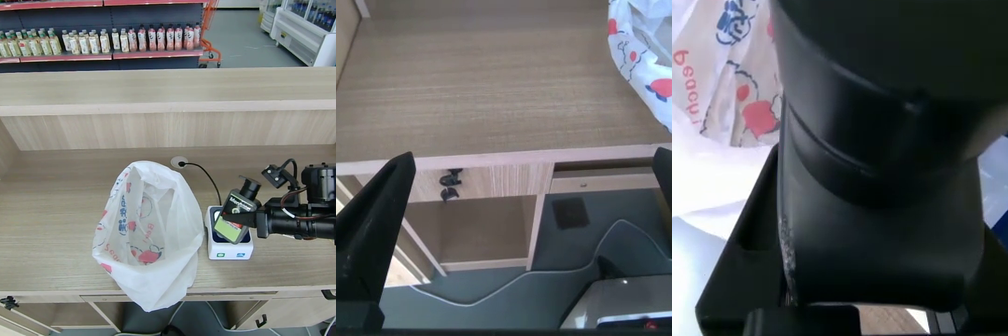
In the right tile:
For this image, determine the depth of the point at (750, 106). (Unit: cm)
The camera is 32.2cm from the point at (750, 106).
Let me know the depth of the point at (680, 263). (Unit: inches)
Somewhere near 52.8in.
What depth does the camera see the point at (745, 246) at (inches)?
It's 3.3in away.
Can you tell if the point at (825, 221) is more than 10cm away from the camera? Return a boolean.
False
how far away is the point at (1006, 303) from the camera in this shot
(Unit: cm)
The point at (1006, 303) sits about 7.7cm away.
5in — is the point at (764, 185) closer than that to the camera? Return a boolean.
True
